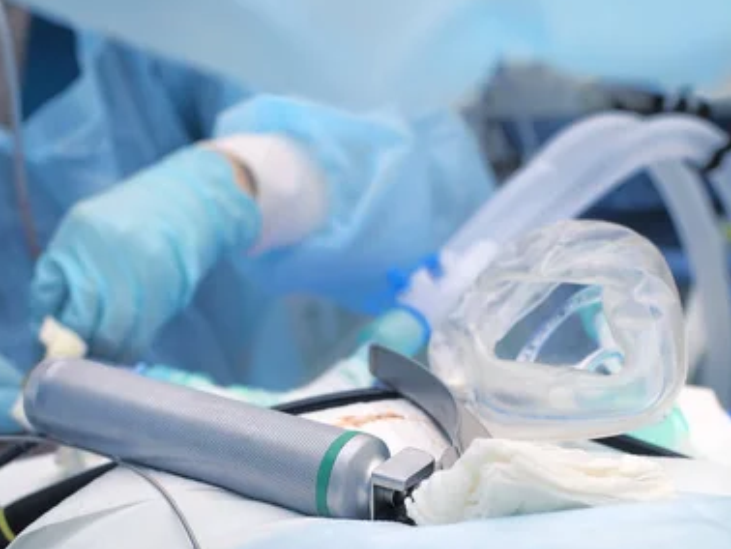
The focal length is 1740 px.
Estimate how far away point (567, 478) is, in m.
0.603
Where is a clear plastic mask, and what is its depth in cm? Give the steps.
Location: (567, 335)
Edge pixels: (434, 370), (681, 306)
Size in the image = √((681 - 434)² + (370 - 306)²) = 255 px
True size ≈ 10.4 cm
Distance = focal length · true size / size in the image = 1740 · 10.4 / 255 = 71.0 cm
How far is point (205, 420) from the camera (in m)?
0.666
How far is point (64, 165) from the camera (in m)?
1.153
